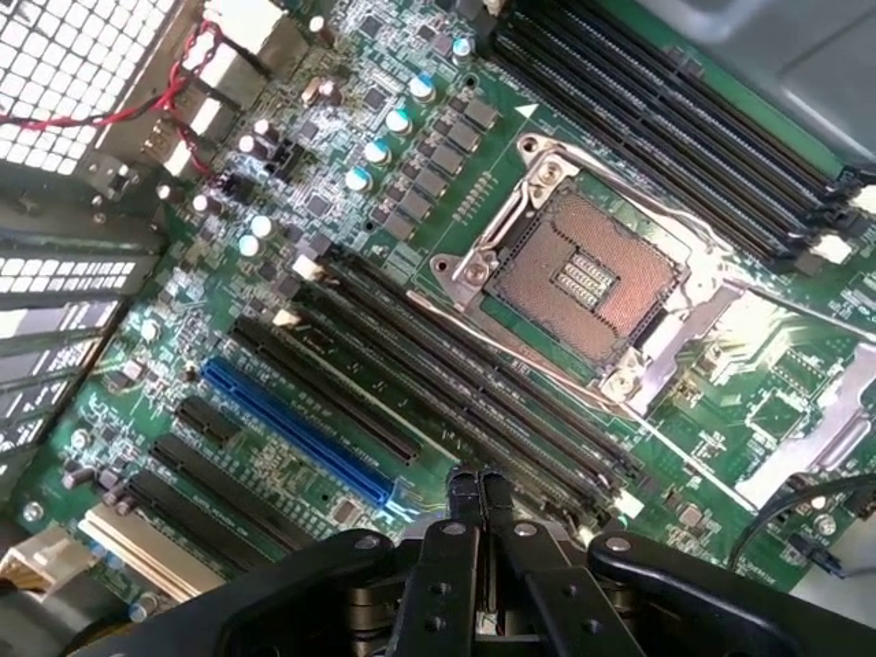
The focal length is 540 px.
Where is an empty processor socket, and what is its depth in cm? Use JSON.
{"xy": [590, 274], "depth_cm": 20.6}
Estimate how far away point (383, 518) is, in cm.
20.8
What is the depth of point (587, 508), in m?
0.207
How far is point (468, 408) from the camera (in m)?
0.211
